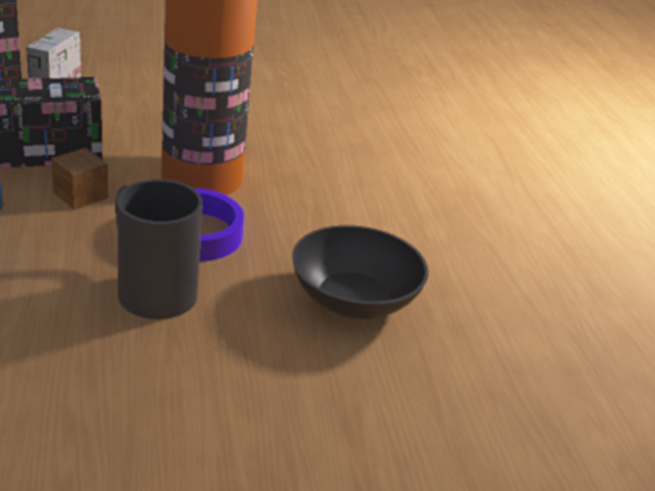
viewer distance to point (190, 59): 85.6 centimetres
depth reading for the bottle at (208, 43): 84.5 centimetres
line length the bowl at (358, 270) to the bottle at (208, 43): 25.3 centimetres
